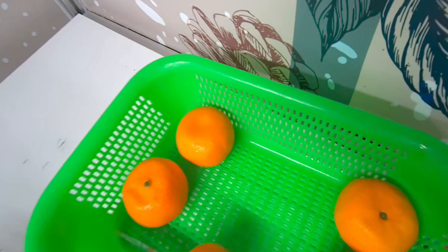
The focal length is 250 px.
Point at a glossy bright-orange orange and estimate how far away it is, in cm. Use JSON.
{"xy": [156, 183], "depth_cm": 28.1}
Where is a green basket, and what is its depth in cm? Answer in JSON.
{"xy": [310, 144], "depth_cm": 29.8}
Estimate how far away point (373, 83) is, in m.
0.29
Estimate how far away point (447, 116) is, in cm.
26.5
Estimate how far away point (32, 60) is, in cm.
51.7
